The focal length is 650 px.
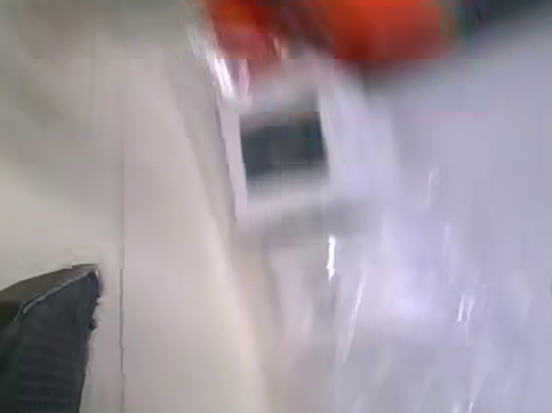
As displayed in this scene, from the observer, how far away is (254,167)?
36.8 cm

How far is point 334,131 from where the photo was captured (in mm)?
386

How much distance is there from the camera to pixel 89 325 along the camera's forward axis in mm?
98

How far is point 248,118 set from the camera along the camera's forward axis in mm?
365

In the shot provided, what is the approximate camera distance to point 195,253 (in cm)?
34.4

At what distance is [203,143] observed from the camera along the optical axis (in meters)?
0.363

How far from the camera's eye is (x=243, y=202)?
36.7cm

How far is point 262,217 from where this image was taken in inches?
14.51
